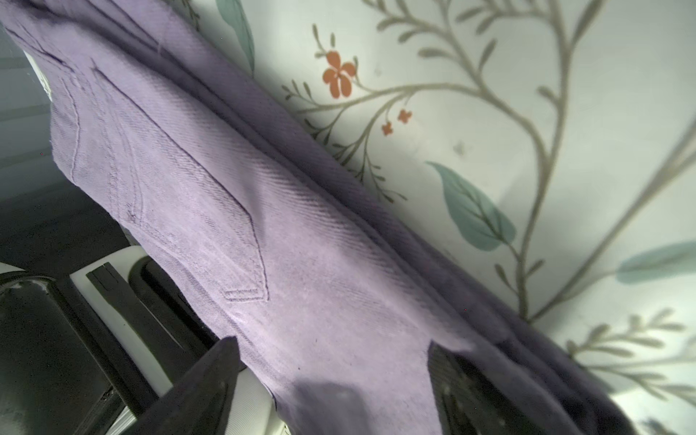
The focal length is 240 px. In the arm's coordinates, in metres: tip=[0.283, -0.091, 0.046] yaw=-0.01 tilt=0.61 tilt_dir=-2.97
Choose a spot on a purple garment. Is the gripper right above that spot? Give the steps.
Purple garment: pixel (295, 266)
Going straight down, the gripper lands at: (360, 309)
Gap right in the image ~ -0.036 m
Gap up in the image ~ 0.007 m
Image right, in the arm's axes = (cos(yaw), sin(yaw)) = (cos(-0.01), sin(-0.01)) = (1.000, -0.010)
Image up, in the arm's axes = (-sin(yaw), cos(yaw)) = (0.010, 1.000)
Move = gap right * image right + gap up * image up = -0.036 * (1.000, -0.010) + 0.007 * (0.010, 1.000) = (-0.036, 0.007) m
Goal = tip + move = (0.283, -0.091) + (-0.036, 0.007) = (0.247, -0.084) m
Distance to move = sqrt((-0.036)**2 + 0.007**2) = 0.037 m
Lined up (within 0.02 m)? 0.037 >= 0.02, so no
